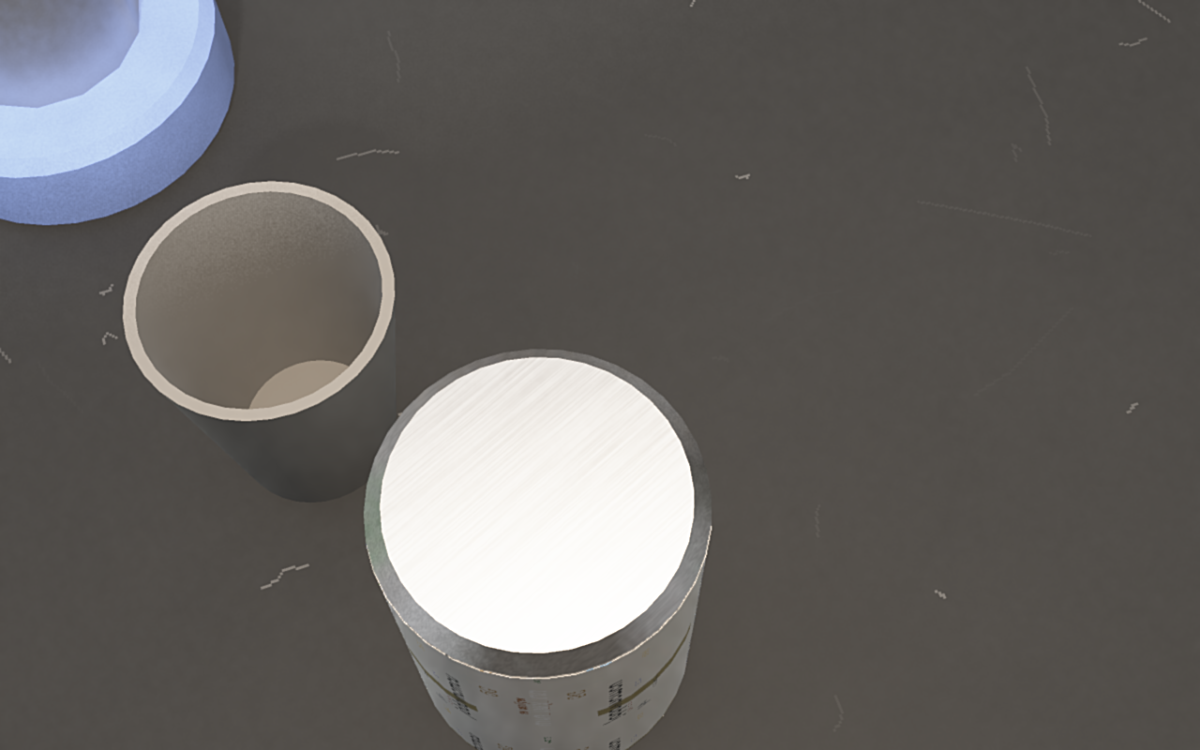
- farther object (the can at (542, 548) | the surface at (19, 153)): the surface at (19, 153)
- farther object (the cup at (272, 333) | the surface at (476, 492)): the cup at (272, 333)
- farther object (the surface at (994, 635) | the surface at (652, 524)): the surface at (994, 635)
- depth at the surface at (714, 520): 43.4 centimeters
